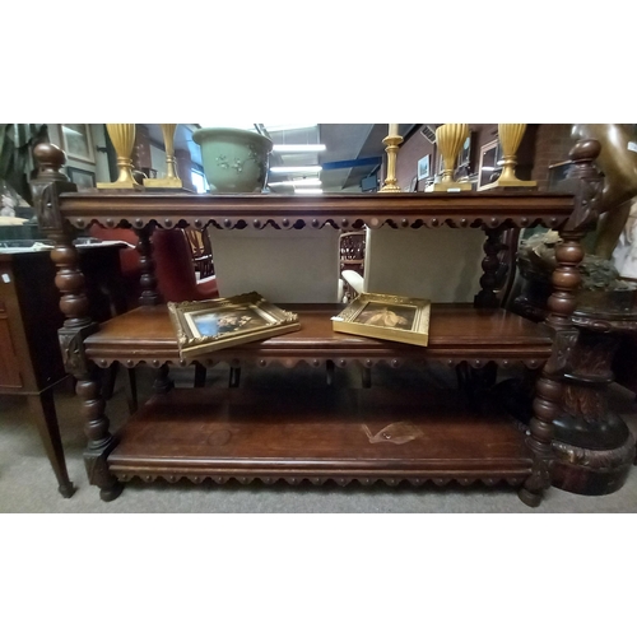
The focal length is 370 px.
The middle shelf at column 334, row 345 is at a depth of 1022 mm.
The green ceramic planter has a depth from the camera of 1087 mm.
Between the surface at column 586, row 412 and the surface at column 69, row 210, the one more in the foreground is the surface at column 69, row 210.
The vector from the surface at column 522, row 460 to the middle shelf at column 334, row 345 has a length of 692 mm.
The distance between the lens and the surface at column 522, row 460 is 1124 mm.
